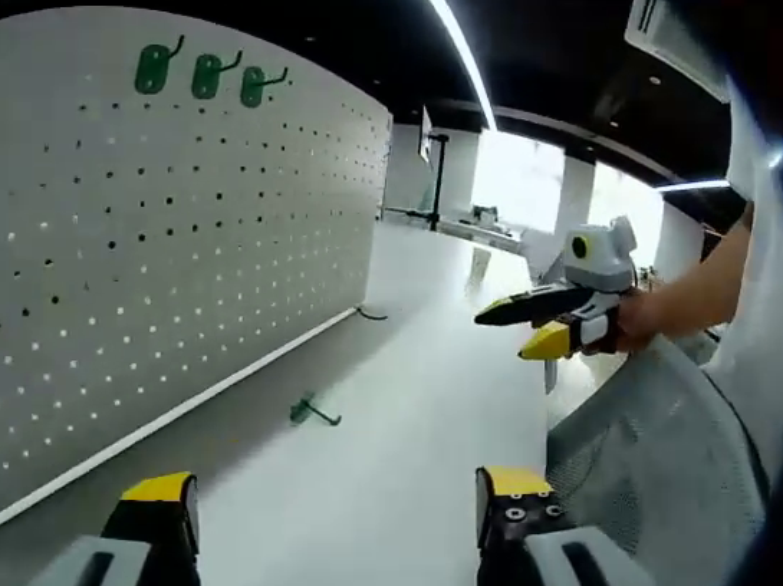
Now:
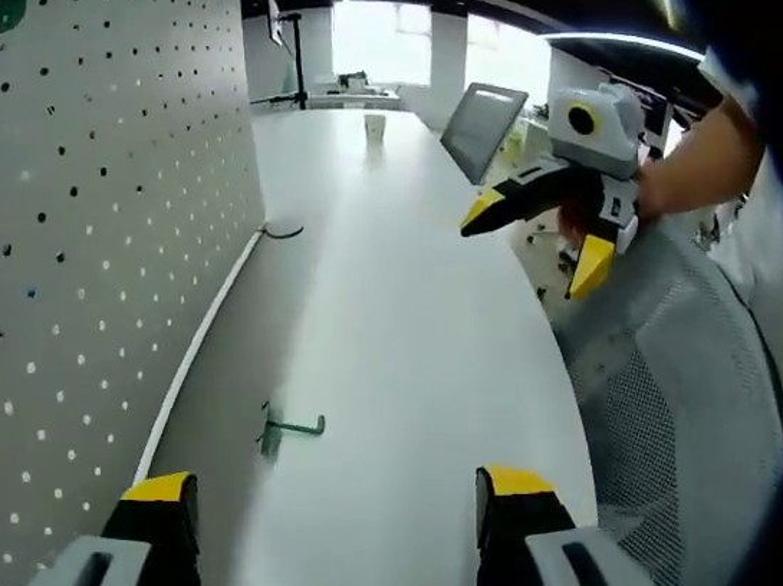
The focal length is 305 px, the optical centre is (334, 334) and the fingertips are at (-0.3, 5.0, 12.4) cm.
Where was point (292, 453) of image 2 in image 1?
[311, 425]
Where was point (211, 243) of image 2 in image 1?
[309, 301]
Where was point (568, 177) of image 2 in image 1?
[572, 298]
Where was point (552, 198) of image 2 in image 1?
[552, 308]
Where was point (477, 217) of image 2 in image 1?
[488, 311]
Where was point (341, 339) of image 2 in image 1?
[378, 384]
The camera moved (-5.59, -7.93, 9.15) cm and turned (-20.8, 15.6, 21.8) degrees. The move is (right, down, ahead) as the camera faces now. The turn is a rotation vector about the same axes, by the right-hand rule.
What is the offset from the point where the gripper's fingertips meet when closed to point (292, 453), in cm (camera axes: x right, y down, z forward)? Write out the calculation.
Match in image 1: (311, 425)
Lens distortion: small
Without the rotation = (311, 425) rotated by (20.8, -15.6, -21.8) degrees = (243, 333)
Disparity in y = 333 − 453 = -120 px
Pixels from centre = 333 − 334 = -1 px
Depth = (focal length × move down − pixels from centre × move ahead) ÷ disparity = (305 × (-7.93) − (-1) × 9.15) ÷ (-120) = (-2418.65 − (-9.15)) ÷ (-120) = -2409.5 ÷ (-120) = 20.1 cm
Right of the camera ≈ -2.9 cm
Down from the camera ≈ 8.3 cm
Offset = (right, down, depth) − fingertips = (-2.9, 8.3, 20.1) − (-0.3, 5.0, 12.4) = (-2.6, 3.3, 7.7) cm
If I closed now, would that point be between the fingertips? no
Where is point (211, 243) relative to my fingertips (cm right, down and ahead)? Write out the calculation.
Match in image 1: (309, 301)
Lens distortion: too large to triangulate
Estimated depth ≈ 27.3 cm
Right of the camera ≈ -12.0 cm
Down from the camera ≈ -8.9 cm
Offset = (right, down, depth) − fingertips = (-12.0, -8.9, 27.3) − (-0.3, 5.0, 12.4) = (-11.7, -13.9, 14.9) cm
If I closed now, would that point be between the fingertips? no
